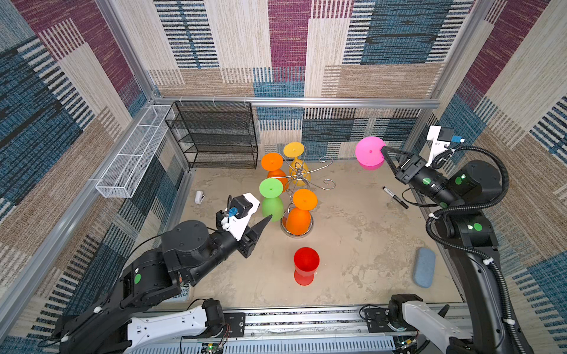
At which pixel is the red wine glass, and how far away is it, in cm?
(306, 260), 76.0 cm
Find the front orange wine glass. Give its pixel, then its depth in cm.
(298, 221), 73.0 cm
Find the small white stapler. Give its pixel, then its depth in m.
(199, 194), 1.056 m
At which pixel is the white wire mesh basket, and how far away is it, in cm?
(123, 176), 72.0 cm
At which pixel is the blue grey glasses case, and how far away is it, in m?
(424, 265), 0.844 m
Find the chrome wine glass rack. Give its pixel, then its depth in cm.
(305, 234), 96.0 cm
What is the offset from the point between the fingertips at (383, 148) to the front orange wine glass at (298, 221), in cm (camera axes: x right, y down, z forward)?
-20.6, 21.3, 16.5
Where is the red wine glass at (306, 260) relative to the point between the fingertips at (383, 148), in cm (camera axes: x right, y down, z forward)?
-17.5, 34.7, 19.5
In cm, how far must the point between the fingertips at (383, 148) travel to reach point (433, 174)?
12.7
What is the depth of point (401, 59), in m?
0.866
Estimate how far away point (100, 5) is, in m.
0.687
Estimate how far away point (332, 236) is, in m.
0.955
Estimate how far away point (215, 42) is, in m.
0.796
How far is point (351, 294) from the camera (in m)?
0.812
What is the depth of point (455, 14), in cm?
75.6
